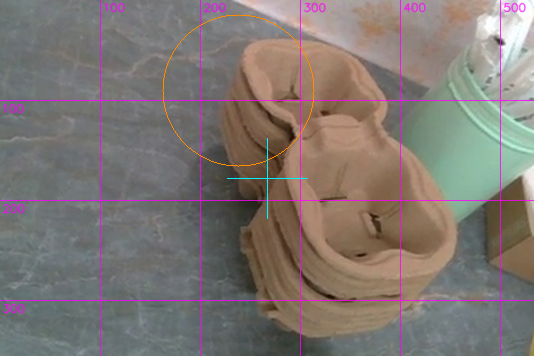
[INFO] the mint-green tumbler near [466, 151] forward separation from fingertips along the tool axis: 0.310 meters
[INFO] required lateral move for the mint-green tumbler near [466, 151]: Right
